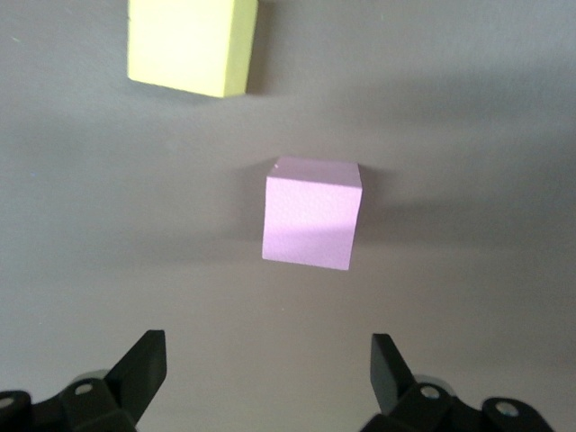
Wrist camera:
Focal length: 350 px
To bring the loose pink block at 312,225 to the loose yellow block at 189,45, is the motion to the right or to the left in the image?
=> Left
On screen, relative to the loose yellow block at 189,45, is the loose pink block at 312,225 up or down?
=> Down
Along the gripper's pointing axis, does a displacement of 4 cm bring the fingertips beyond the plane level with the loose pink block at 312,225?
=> No
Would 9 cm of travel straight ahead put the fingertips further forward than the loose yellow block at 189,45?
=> Yes
